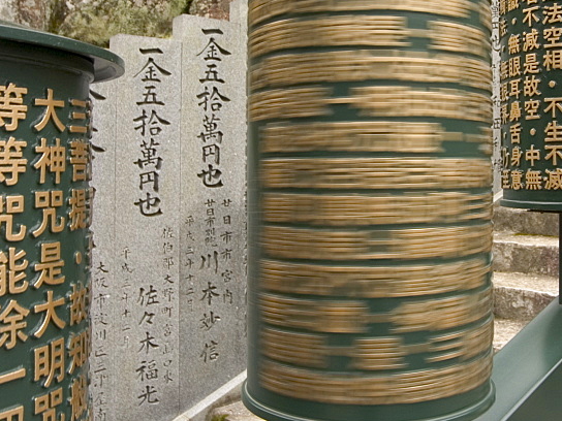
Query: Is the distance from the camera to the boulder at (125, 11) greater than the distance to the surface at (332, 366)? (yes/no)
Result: Yes.
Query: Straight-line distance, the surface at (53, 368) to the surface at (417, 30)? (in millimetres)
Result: 556 mm.
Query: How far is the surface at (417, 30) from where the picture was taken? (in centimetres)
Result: 96.1 cm.
